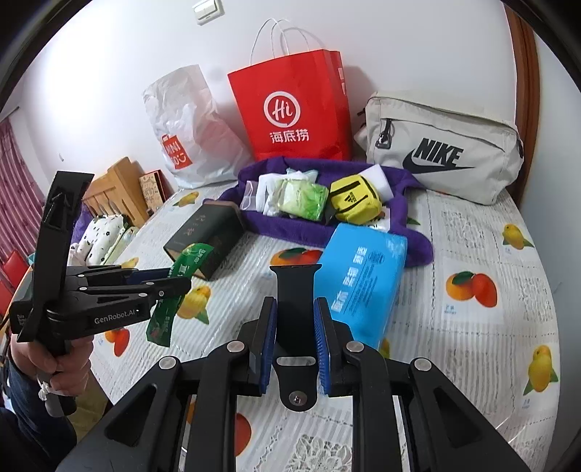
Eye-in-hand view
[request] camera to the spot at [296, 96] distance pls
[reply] 376mm.
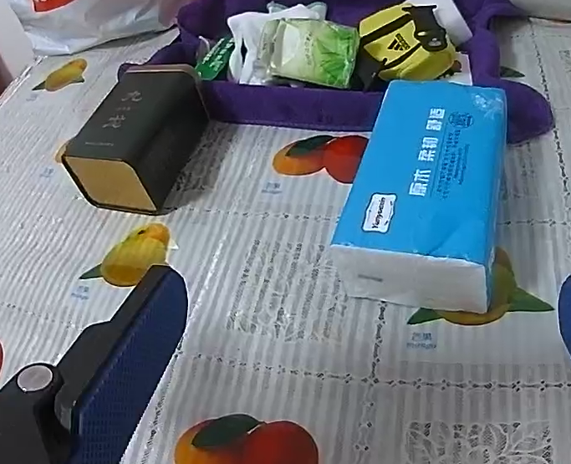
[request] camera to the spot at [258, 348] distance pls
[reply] 315mm.
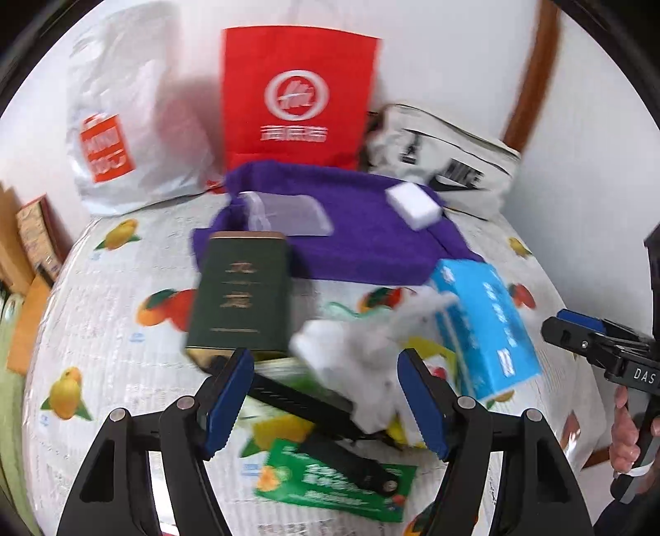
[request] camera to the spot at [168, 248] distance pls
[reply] 281mm.
